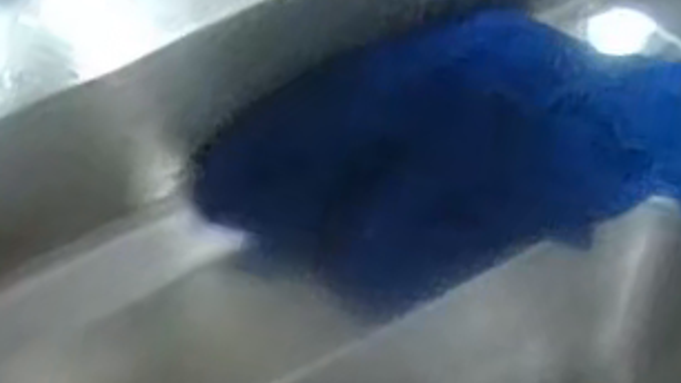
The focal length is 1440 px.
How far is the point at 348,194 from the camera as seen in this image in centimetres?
49.2

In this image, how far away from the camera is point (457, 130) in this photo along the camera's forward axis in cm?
47.7

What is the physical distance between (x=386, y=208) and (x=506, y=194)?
42mm

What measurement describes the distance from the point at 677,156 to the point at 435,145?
0.084 metres

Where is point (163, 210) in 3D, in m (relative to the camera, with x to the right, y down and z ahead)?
(-0.061, 0.006, 0.499)

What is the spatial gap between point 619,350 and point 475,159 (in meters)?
0.163

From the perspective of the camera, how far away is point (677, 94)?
494 millimetres

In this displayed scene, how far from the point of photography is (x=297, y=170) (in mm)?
491

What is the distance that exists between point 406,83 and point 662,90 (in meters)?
0.091

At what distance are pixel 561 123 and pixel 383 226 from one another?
71 millimetres

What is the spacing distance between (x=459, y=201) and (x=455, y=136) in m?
0.023

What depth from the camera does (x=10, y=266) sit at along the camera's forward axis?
50.0 centimetres

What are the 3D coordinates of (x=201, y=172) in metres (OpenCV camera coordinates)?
(-0.048, -0.007, 0.494)

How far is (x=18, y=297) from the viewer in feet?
1.627

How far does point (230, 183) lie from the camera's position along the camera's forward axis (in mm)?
494

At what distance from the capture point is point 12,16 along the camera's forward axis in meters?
0.421

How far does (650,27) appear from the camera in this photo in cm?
51.8

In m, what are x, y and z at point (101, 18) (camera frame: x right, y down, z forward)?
(-0.070, -0.051, 0.425)
